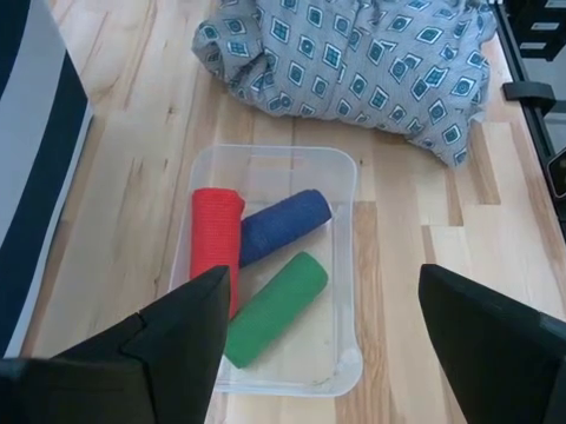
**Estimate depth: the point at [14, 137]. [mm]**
294 millimeters

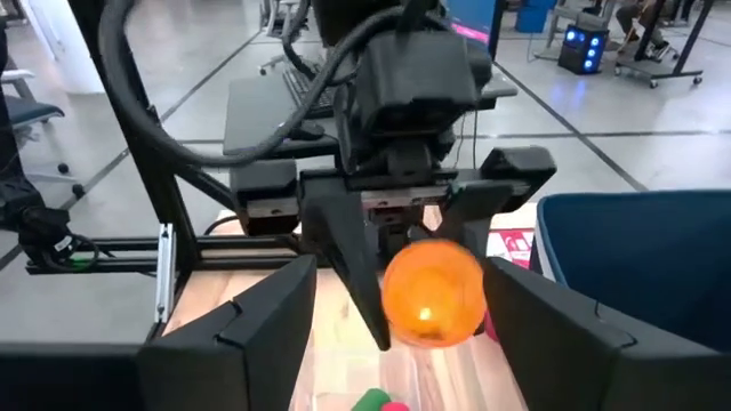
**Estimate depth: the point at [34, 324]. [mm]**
1591 millimeters

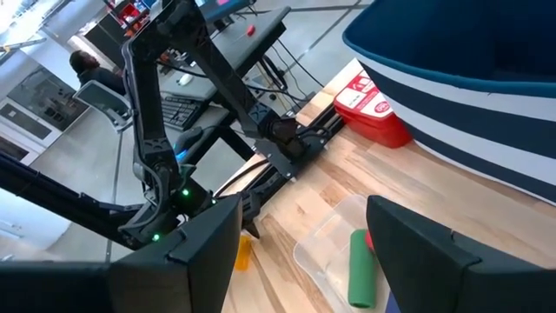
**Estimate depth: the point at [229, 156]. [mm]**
2540 millimeters

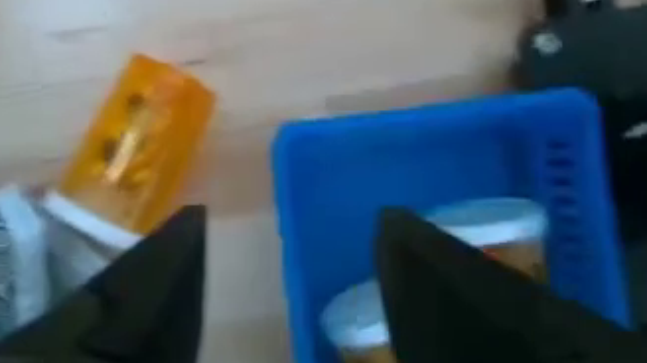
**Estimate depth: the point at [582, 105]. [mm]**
235 millimeters

